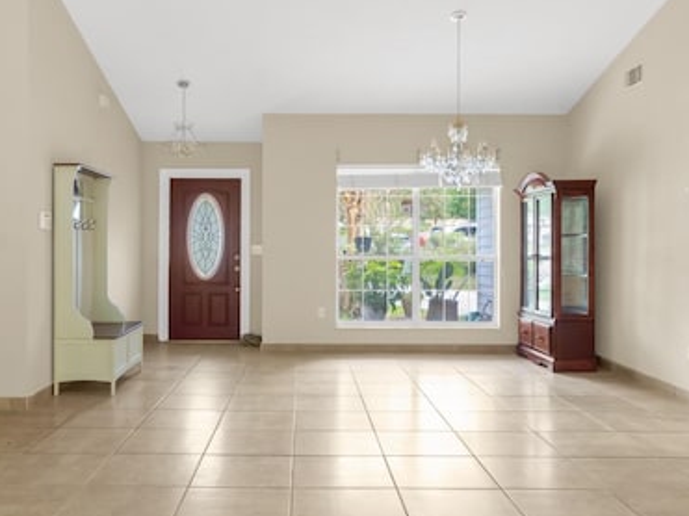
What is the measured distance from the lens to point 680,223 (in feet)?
18.5

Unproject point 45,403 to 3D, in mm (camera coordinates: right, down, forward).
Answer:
(-2284, 1111, 5141)

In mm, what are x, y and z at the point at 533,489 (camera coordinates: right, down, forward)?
(950, 1164, 3646)

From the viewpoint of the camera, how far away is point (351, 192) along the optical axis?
798 centimetres

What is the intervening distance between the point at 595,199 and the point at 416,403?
3.11 m

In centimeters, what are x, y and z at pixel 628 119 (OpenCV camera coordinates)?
(260, -128, 644)

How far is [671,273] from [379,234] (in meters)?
3.20

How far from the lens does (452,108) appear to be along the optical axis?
7636 millimetres

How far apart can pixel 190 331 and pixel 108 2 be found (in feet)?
14.3

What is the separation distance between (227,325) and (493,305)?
3.21m

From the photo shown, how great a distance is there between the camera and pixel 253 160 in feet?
27.7

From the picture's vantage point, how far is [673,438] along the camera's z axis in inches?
183

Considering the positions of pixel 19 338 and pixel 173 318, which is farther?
pixel 173 318

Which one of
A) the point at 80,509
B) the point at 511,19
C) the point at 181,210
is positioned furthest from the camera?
the point at 181,210

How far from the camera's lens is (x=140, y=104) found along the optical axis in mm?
7326

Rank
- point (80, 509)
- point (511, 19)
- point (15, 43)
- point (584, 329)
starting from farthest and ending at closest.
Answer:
point (584, 329) → point (511, 19) → point (15, 43) → point (80, 509)

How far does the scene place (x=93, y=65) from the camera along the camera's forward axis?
6.29 meters

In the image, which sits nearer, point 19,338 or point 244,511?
point 244,511

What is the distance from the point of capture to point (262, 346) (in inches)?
308

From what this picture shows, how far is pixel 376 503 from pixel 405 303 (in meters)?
4.80

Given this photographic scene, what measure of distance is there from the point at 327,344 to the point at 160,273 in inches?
90.0

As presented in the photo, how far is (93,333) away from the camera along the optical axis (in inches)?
218

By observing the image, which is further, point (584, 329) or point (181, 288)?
point (181, 288)
